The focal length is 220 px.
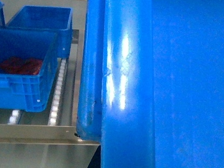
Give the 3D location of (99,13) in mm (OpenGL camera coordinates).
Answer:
(-5, 28, -92)

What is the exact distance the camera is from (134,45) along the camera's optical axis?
0.247 feet

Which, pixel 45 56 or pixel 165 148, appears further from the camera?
pixel 45 56

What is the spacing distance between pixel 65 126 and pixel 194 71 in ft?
2.03

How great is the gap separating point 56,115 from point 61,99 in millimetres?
127

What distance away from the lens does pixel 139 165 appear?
6.3 cm

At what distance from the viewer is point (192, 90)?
0.786ft

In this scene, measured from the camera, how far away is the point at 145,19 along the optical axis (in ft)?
0.26

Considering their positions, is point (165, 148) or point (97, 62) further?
point (165, 148)

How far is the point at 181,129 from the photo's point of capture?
0.737 feet

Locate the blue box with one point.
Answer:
(1, 75)

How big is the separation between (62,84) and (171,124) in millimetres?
879

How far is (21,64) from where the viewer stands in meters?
1.07

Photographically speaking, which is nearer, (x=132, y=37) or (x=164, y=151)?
(x=132, y=37)

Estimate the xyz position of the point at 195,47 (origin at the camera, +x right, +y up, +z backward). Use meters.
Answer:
(0.092, 0.040, -0.253)

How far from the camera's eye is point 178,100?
9.21 inches

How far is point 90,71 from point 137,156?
3.8 centimetres

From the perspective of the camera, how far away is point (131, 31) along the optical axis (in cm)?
7.7
